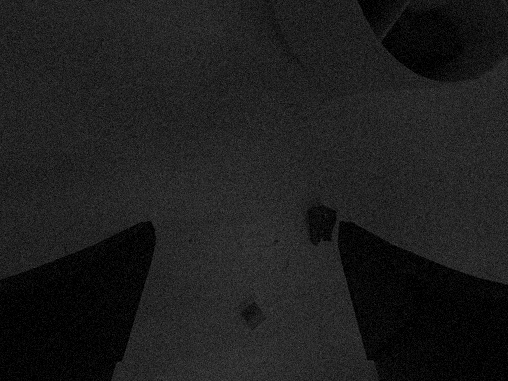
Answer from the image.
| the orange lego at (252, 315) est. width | 1.6 cm |
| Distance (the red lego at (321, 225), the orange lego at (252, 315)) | 9.4 cm |
